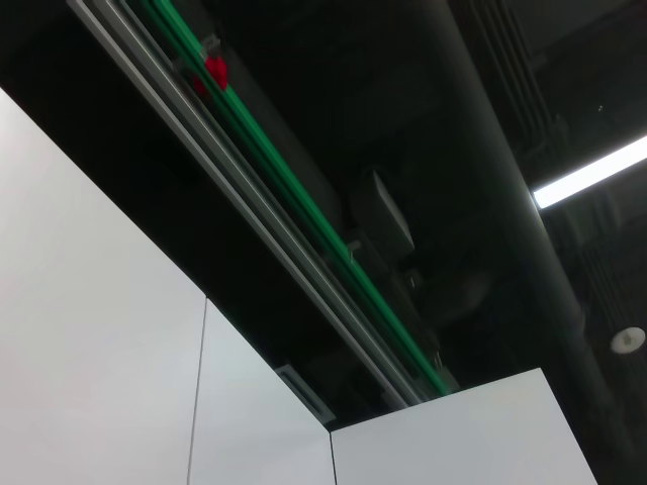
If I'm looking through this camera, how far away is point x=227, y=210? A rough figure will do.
2.40 m
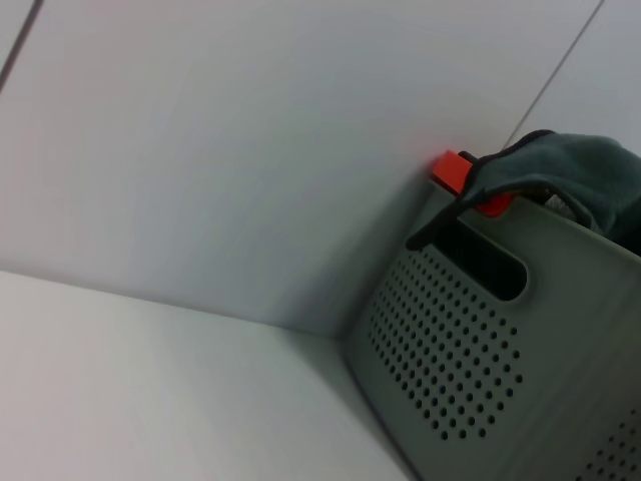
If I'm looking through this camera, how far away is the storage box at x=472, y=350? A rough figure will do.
0.46 m
